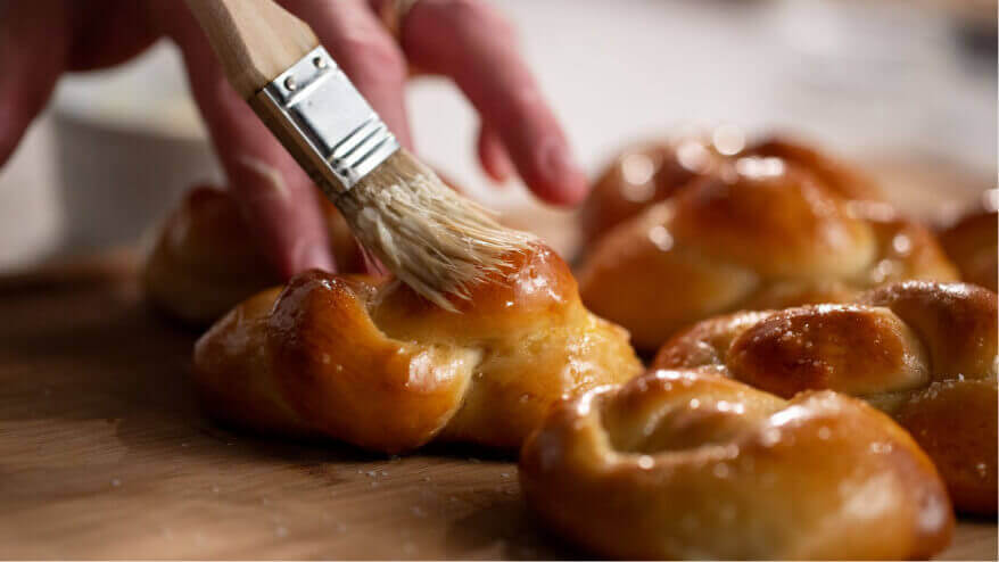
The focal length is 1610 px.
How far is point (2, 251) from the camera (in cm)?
53.3
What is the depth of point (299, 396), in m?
0.359
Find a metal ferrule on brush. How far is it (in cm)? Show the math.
Position in the image: (325, 123)
Opposite edges: (283, 72), (366, 173)
Size in the image = sqrt((366 - 283)^2 + (173 - 72)^2) = 131 px
Physical size ≈ 2.9 cm
Distance from the camera = focal length * physical size / size in the image = 1610 * 2.9 / 131 = 35.6 cm
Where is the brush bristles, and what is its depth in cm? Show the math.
Position in the image: (426, 229)
Opposite edges: (353, 188), (496, 270)
Size in the image = sqrt((496 - 353)^2 + (270 - 188)^2) = 165 px
Physical size ≈ 3.7 cm
Distance from the camera = focal length * physical size / size in the image = 1610 * 3.7 / 165 = 36.1 cm
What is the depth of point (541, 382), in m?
0.367
